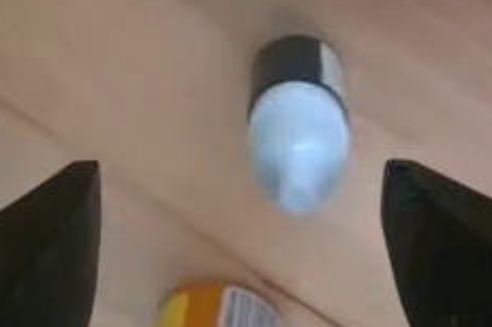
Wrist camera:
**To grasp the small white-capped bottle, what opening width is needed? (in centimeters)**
approx. 1.7 centimeters

